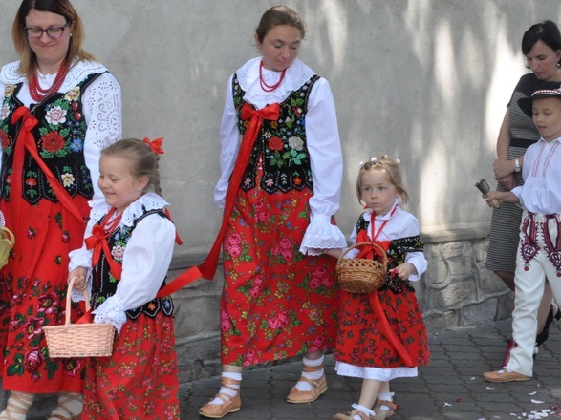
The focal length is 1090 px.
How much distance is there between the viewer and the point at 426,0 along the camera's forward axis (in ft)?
24.9

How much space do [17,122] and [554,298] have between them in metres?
3.70

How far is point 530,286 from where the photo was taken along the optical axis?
640cm

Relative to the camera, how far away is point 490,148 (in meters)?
8.17

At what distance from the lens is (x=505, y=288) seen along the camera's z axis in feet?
26.8

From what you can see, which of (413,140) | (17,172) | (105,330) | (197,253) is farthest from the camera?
(413,140)

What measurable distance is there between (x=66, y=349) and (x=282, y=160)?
1826mm

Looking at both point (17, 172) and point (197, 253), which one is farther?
point (197, 253)

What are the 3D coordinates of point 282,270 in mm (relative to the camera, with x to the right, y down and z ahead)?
(10, 329, 5910)

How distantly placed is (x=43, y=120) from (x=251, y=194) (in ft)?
3.93

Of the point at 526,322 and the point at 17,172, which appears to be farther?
the point at 526,322

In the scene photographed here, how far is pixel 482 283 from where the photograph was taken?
26.1 ft

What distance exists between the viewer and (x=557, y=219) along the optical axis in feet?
20.6

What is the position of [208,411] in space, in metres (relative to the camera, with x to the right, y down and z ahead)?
(-0.37, 1.05, 5.63)

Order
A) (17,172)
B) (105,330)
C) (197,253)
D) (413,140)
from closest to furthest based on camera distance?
1. (105,330)
2. (17,172)
3. (197,253)
4. (413,140)

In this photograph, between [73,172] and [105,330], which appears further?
[73,172]

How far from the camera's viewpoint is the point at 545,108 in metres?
6.24

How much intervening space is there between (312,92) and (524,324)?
1960 mm

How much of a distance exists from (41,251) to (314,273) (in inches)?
60.6

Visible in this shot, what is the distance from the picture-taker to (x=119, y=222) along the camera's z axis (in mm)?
4686

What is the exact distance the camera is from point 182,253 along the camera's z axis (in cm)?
630

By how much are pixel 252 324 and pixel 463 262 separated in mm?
2450

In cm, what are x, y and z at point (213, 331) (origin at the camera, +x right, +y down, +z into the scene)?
(-39, 72, 642)
